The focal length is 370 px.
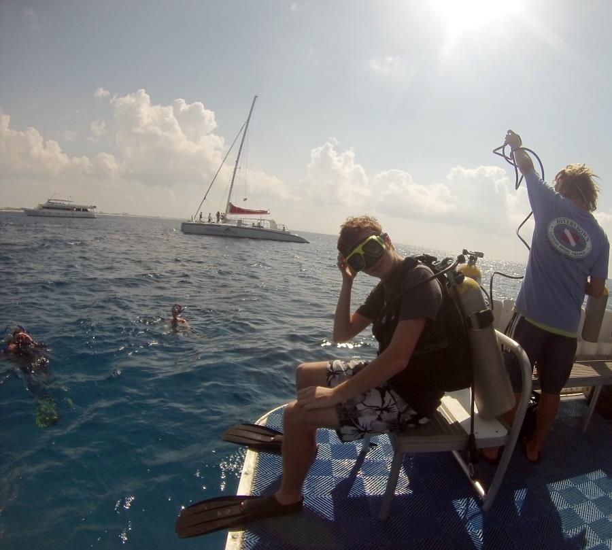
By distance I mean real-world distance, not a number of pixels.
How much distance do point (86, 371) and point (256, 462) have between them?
477cm

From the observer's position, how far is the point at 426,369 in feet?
7.77

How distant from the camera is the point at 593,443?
381 cm

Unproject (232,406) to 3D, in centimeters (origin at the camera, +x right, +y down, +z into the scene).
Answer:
(-111, 197, 563)

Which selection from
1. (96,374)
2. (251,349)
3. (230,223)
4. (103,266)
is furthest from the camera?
(230,223)

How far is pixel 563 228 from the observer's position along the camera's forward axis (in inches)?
113

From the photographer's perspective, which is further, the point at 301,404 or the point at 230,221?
the point at 230,221

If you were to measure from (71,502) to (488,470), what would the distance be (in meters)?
3.90

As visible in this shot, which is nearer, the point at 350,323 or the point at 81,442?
the point at 350,323

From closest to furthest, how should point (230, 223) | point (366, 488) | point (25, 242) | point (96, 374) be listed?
point (366, 488) → point (96, 374) → point (25, 242) → point (230, 223)

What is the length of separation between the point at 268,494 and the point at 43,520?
2.28m

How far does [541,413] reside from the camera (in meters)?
3.19

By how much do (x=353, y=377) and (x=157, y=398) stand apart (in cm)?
445

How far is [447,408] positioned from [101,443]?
4.06 metres

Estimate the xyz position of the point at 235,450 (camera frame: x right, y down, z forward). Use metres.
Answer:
(-0.85, 2.12, 4.52)

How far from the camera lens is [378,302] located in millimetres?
2830

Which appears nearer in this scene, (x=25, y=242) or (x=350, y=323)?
(x=350, y=323)

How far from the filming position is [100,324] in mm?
9180

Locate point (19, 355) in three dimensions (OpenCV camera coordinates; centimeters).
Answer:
(-506, 143, 661)

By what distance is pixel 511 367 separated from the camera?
10.4ft

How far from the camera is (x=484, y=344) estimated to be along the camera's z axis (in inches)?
94.6

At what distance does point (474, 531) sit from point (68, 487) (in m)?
3.80

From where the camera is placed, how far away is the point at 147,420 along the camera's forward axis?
5.06 metres
